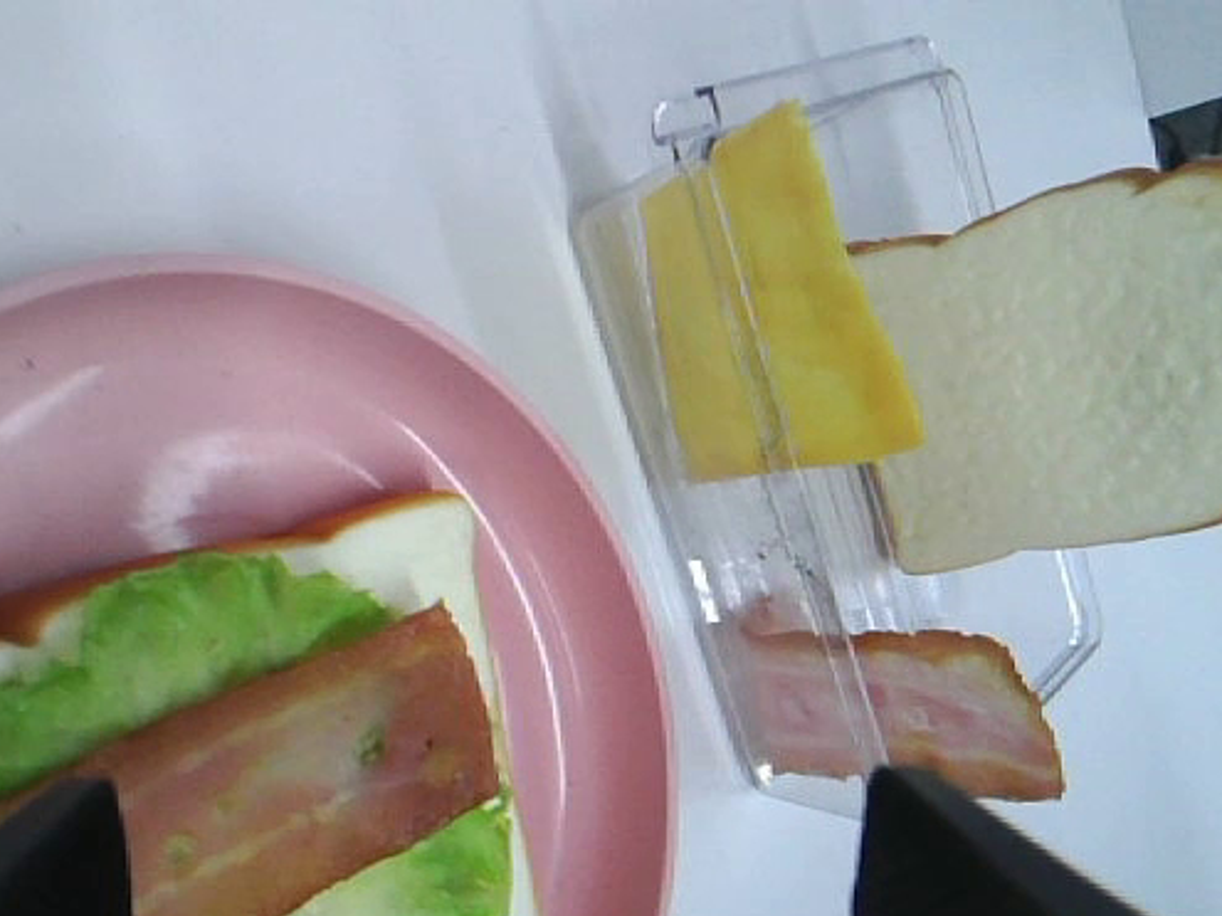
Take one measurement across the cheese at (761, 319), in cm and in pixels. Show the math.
True size: about 7.4 cm
Edge pixels: (710, 165), (810, 464)
Apparent size = sqrt((810 - 710)^2 + (464 - 165)^2) = 315 px
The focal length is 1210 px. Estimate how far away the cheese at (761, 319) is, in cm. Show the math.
Depth = focal length * true size / apparent size = 1210 * 7.4 / 315 = 28.4 cm
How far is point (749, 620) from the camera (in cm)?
33.6
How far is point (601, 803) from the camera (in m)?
0.293
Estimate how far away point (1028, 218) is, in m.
0.346
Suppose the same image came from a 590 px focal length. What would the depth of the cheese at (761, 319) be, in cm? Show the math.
Depth = focal length * true size / apparent size = 590 * 7.4 / 315 = 13.9 cm
